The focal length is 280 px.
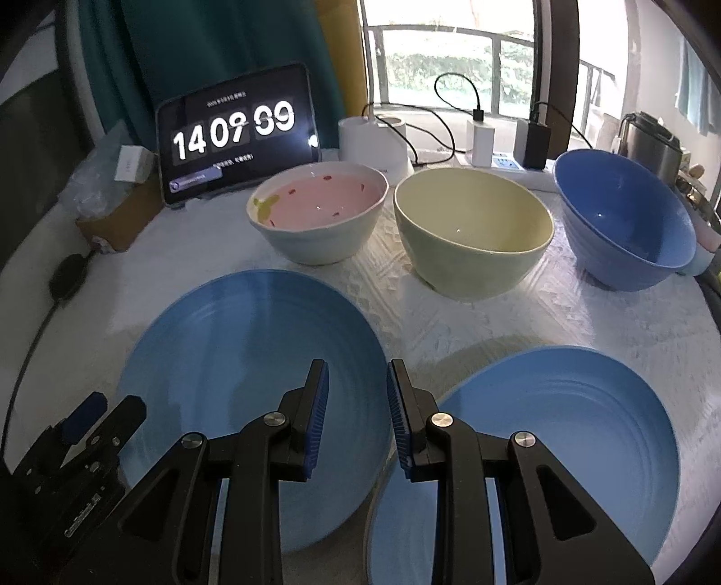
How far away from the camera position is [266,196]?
0.780 feet

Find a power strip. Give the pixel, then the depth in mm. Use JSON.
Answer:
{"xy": [508, 164], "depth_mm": 307}

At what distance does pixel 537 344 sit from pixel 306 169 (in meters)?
0.259

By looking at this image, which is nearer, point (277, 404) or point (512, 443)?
point (512, 443)

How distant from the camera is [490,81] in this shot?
1.274 metres

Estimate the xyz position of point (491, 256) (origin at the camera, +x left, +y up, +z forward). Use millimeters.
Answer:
(-74, 20, 138)

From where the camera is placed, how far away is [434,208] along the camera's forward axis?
220 millimetres

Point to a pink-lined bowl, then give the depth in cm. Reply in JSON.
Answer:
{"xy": [320, 216], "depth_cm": 27.1}

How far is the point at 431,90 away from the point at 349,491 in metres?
2.031

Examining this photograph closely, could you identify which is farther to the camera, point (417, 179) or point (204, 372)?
point (417, 179)

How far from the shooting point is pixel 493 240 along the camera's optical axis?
21.9cm

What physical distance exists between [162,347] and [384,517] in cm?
18.9

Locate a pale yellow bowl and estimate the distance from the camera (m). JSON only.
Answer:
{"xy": [473, 229], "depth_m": 0.226}

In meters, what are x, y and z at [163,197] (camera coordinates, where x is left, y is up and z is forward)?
(0.292, 0.146, 0.325)

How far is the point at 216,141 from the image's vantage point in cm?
31.5

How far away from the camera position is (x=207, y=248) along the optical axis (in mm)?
271

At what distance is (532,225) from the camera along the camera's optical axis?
6.96 inches

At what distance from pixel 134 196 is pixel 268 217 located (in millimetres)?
255

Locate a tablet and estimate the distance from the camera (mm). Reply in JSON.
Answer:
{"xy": [235, 135], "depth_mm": 316}

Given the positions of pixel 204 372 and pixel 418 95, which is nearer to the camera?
pixel 204 372

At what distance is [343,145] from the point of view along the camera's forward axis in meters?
0.334

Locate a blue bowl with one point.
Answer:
[627,225]
